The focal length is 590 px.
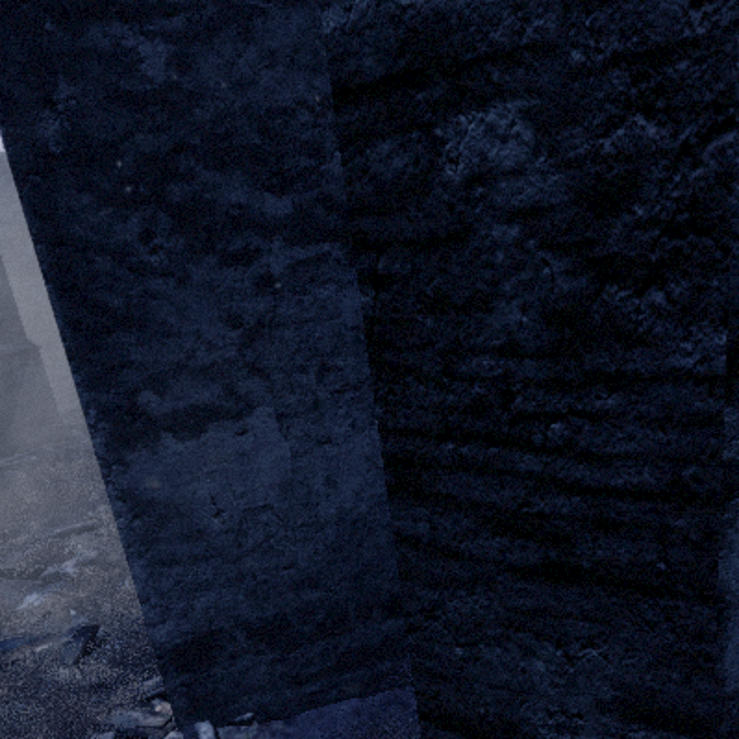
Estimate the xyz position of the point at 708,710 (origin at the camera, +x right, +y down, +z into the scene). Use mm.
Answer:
(584, 586, 892)

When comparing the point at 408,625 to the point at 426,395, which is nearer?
the point at 426,395

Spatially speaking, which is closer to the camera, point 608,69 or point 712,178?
point 712,178

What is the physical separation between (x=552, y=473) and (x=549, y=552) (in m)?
0.15

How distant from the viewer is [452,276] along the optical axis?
103 cm

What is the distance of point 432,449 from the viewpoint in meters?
1.11

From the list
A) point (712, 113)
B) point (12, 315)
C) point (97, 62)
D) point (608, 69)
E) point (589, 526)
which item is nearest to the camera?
point (712, 113)

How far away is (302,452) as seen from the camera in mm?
4288

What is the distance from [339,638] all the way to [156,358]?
249 centimetres

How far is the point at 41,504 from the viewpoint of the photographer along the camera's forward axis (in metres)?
9.66

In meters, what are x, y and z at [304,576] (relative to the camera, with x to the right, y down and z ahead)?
(-0.48, 1.59, 4.41)

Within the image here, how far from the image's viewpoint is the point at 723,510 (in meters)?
2.15

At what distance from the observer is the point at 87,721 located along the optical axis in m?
4.55

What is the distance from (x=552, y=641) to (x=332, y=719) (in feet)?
13.6

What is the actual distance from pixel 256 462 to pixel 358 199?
3.38m

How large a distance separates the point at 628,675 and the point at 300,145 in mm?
3728

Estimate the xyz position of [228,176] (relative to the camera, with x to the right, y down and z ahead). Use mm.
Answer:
(-836, -1158, 4002)

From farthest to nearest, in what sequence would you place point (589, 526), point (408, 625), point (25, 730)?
point (25, 730), point (408, 625), point (589, 526)

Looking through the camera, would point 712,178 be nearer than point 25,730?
Yes

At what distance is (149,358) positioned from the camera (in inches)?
160

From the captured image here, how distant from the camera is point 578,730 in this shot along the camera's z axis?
1034 mm

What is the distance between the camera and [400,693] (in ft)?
13.9

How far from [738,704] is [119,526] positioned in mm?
3848
